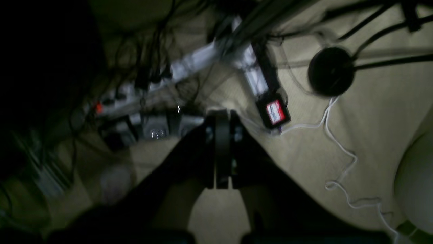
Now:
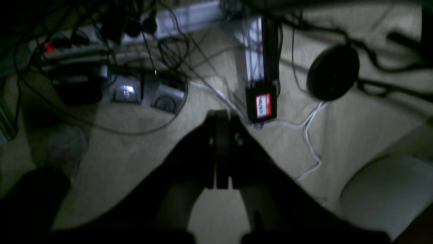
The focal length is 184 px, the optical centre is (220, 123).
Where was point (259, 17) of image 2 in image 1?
[249, 44]
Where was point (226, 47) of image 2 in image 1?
[228, 75]
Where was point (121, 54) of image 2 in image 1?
[149, 100]
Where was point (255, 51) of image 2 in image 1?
[253, 70]
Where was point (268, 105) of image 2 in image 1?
[280, 110]
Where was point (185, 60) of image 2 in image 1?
[199, 92]
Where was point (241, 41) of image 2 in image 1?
[239, 67]
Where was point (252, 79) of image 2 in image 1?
[258, 93]
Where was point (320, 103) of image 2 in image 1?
[331, 99]
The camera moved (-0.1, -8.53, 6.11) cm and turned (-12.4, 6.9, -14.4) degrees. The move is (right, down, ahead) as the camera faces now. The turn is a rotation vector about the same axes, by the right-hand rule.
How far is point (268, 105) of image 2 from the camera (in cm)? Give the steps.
Same point in image 1: (280, 110)
Lens distortion: small
Corrected for the turn = (280, 110) rotated by (12.4, -6.9, 14.4) degrees = (264, 83)
Disparity in y = 83 - 105 = -22 px
Pixels from centre = 83 - 123 = -40 px
Depth = (focal length * move down - pixels from centre * move ahead) / disparity = (184 * (-8.53) - (-40) * 6.11) / (-22) = (-1569.52 - (-244.4)) / (-22) = -1325.12 / (-22) = 60.2 cm
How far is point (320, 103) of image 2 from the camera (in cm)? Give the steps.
Same point in image 1: (331, 99)
Lens distortion: small
Corrected for the turn = (331, 99) rotated by (12.4, -6.9, 14.4) degrees = (313, 86)
Disparity in y = 86 - 103 = -17 px
Pixels from centre = 86 - 123 = -37 px
Depth = (focal length * move down - pixels from centre * move ahead) / disparity = (184 * (-8.53) - (-37) * 6.11) / (-17) = (-1569.52 - (-226.07)) / (-17) = -1343.45 / (-17) = 79.0 cm
